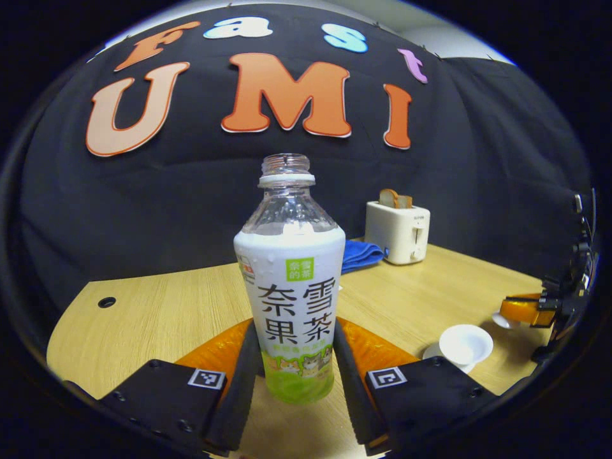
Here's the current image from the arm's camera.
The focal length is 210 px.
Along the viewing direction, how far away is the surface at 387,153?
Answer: Approx. 0.673 m
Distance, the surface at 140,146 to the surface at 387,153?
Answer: Approx. 0.809 m
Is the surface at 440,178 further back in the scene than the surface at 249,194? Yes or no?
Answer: Yes
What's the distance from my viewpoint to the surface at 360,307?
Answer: Approx. 0.358 m
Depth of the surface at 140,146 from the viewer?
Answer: Approx. 0.365 m
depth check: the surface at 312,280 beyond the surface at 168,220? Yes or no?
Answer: No
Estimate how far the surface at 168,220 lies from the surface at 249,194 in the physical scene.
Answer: Approx. 0.245 m
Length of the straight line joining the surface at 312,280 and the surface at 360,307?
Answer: Approx. 0.322 m
